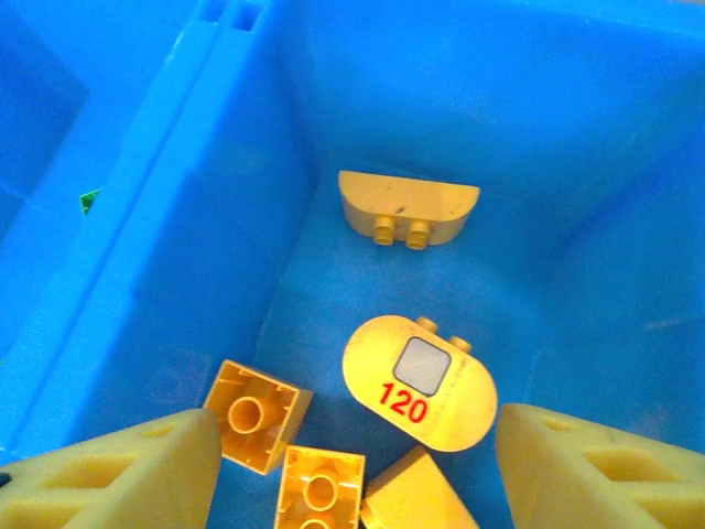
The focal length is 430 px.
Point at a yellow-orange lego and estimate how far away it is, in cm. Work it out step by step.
Position in the image: (422, 214)
Edge pixels: (344, 205), (464, 220)
Apparent size = sqrt((464 - 344)^2 + (220 - 205)^2) = 121 px
Real size: about 5.5 cm
Depth = focal length * real size / apparent size = 430 * 5.5 / 121 = 19.5 cm
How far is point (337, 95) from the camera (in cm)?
18.4
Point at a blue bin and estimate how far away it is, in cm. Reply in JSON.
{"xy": [216, 250], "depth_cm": 14.0}
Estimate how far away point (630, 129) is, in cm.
15.1
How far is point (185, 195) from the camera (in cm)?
11.5
